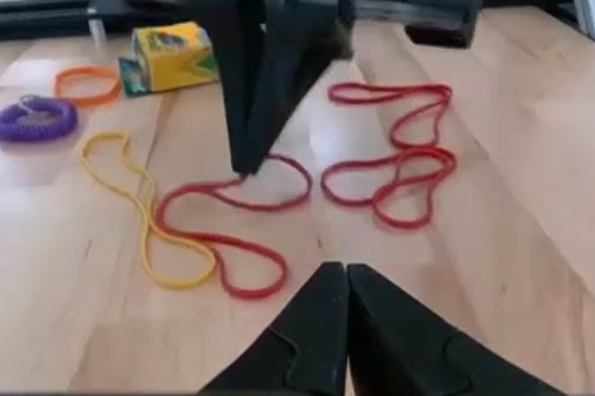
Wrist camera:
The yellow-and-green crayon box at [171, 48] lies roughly 0.317 m from the fingertips.
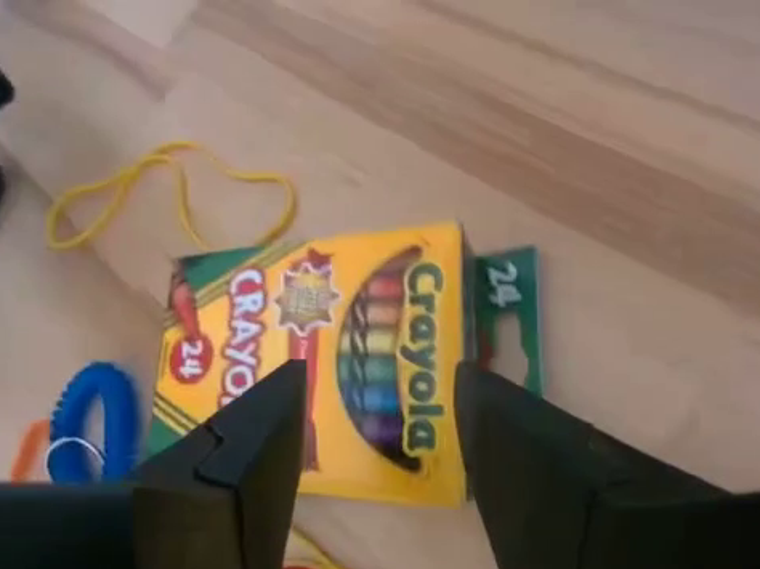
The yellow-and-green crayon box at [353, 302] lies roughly 0.038 m from the fingertips.
